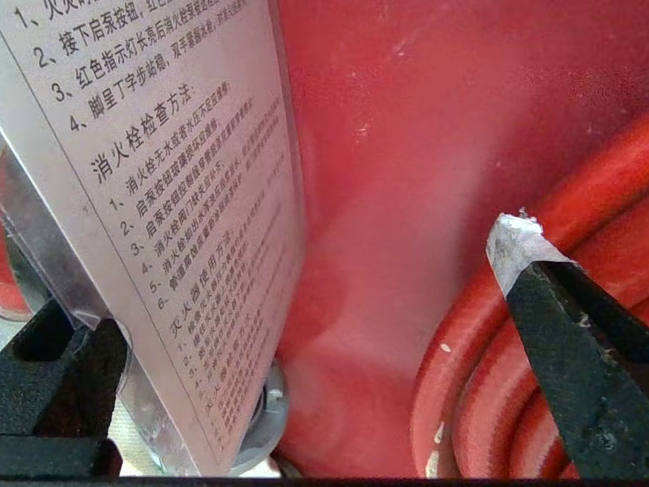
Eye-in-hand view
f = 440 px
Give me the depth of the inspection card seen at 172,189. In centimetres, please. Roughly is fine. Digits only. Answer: 12
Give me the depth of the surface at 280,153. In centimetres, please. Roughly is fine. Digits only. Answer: 19
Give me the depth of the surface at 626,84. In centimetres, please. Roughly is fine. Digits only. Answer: 15
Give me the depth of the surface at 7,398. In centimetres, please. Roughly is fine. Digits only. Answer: 6
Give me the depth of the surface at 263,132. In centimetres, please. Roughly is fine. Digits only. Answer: 17
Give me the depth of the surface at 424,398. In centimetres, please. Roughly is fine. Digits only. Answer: 19
